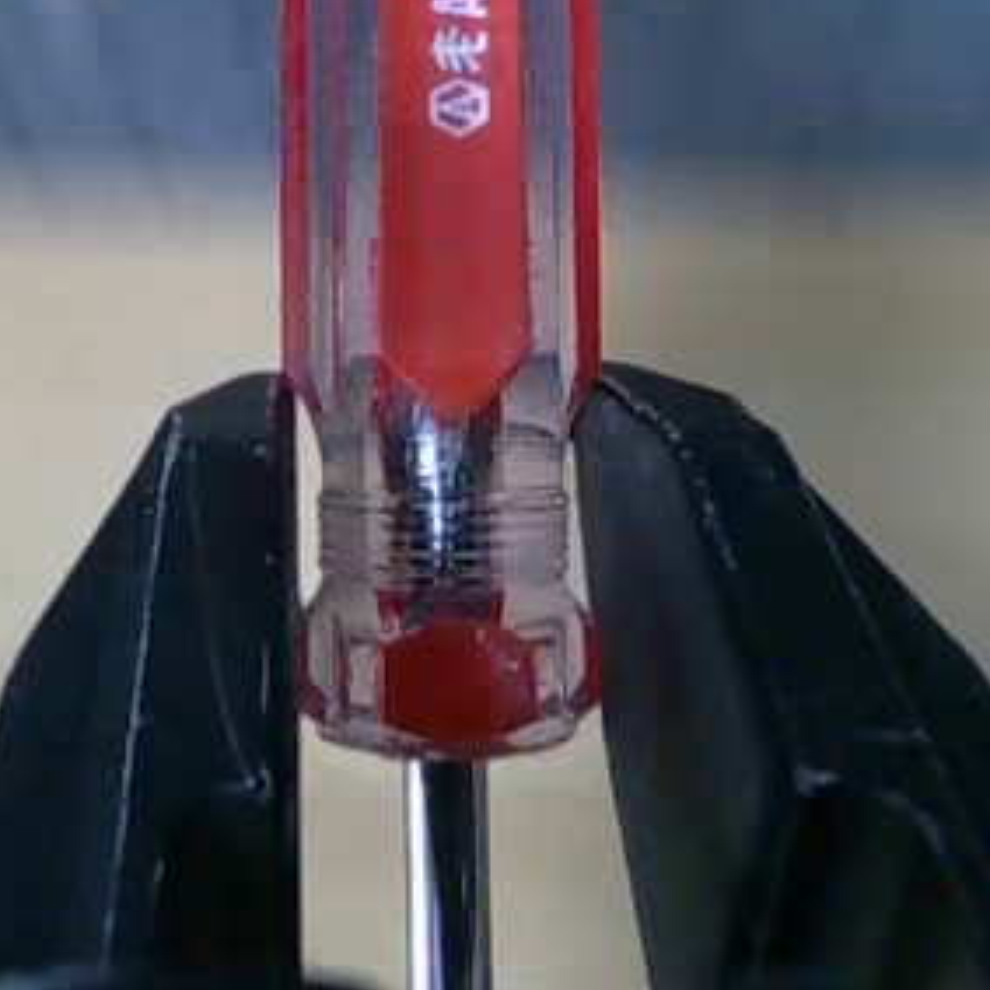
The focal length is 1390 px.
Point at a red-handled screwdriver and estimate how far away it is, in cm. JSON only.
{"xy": [442, 169], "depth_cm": 9.7}
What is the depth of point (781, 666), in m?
0.069
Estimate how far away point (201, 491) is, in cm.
8.8
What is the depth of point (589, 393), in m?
0.101
